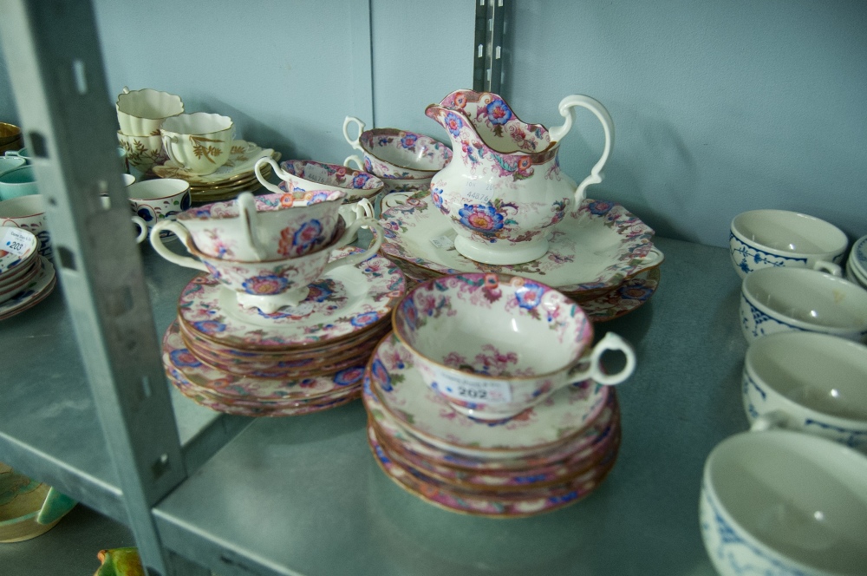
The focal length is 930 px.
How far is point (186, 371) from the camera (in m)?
0.569
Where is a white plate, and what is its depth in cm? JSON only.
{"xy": [564, 265], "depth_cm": 69.7}
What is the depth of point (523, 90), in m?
0.821
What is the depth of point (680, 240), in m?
0.824
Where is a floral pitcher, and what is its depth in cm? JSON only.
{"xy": [506, 175], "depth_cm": 66.3}
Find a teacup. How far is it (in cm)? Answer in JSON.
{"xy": [501, 343], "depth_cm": 57.0}
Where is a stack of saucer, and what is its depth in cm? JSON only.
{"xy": [488, 450], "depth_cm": 48.2}
